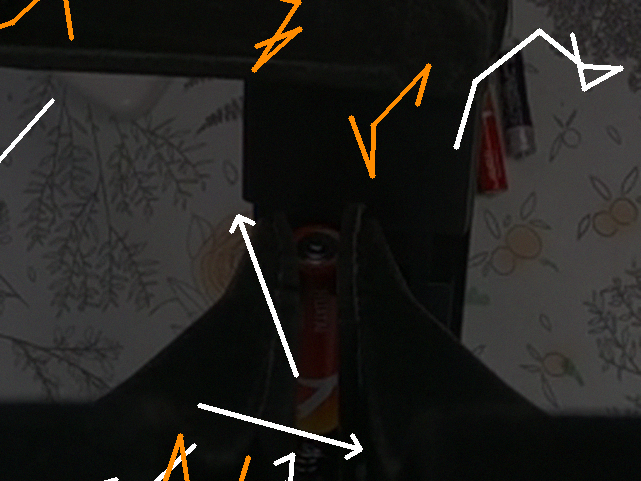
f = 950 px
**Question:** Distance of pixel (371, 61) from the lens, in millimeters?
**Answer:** 133

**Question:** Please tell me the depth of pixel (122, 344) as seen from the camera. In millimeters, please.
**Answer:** 356

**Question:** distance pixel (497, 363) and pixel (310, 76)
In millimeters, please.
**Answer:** 222

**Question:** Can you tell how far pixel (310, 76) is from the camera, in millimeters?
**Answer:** 134

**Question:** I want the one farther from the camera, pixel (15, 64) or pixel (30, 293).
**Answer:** pixel (30, 293)

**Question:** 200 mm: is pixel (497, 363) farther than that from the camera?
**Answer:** Yes

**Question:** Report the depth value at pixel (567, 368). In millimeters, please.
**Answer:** 333

